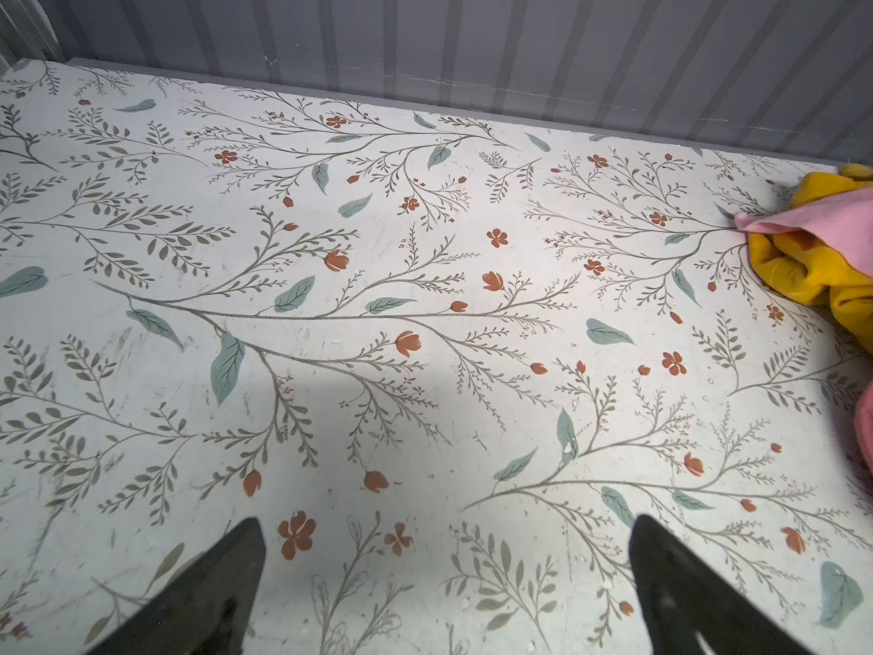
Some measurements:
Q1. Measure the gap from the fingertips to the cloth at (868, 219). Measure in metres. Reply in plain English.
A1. Close to 0.357 metres.

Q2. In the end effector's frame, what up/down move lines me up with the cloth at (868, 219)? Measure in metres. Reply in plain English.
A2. It's 0.036 metres up in the gripper's frame.

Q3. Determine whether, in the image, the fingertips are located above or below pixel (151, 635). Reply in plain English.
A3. The fingertips appear above pixel (151, 635) in the image.

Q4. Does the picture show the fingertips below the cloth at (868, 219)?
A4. Yes.

